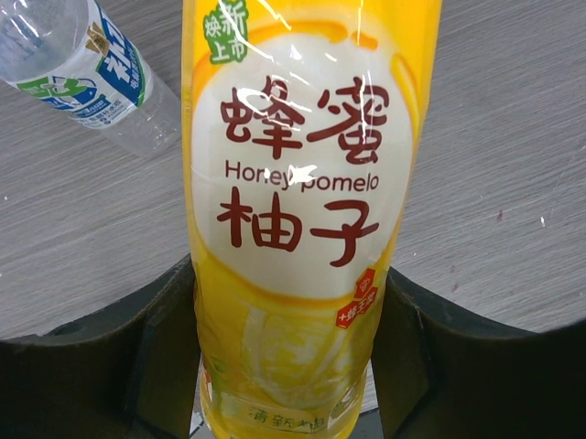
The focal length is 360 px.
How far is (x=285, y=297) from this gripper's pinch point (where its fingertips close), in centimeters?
6.7

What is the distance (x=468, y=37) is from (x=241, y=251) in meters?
0.349

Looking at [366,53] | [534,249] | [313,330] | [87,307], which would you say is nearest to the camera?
[366,53]

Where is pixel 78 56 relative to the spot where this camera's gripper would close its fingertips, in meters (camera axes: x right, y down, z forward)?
(-0.114, -0.108, 0.044)

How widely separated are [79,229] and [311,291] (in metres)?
0.324

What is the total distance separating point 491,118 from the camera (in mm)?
317

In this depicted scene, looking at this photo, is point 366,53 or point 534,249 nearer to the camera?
point 366,53

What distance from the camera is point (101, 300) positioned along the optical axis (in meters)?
0.322

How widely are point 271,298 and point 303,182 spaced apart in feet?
0.094

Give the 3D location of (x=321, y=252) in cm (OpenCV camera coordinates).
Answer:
(0.6, 0.7, 7.7)

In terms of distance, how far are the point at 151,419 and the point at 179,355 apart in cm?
2.2

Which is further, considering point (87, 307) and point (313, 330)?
point (87, 307)

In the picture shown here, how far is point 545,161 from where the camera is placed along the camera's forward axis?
12.15 inches

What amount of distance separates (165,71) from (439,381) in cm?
36.0

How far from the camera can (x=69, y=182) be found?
33.8cm

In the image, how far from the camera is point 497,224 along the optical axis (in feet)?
1.001

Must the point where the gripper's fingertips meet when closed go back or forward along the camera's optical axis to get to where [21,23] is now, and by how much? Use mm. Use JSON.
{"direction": "forward", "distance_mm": 25}

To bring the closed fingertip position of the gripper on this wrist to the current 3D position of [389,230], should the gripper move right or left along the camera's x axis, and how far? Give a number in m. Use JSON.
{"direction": "right", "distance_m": 0.025}

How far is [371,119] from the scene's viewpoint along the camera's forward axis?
0.225 ft

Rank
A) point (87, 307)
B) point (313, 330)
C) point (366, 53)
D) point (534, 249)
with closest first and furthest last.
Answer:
1. point (366, 53)
2. point (313, 330)
3. point (534, 249)
4. point (87, 307)

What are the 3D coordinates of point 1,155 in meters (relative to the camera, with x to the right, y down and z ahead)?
(-0.285, -0.064, 0.347)

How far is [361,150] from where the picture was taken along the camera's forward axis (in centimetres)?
7.0

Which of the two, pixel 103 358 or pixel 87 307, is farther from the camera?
pixel 87 307

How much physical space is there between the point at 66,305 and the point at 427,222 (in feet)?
1.085

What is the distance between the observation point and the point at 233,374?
98mm

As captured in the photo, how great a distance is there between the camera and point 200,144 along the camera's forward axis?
73 mm

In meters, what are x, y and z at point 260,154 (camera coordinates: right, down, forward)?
(-0.007, -0.013, 0.071)
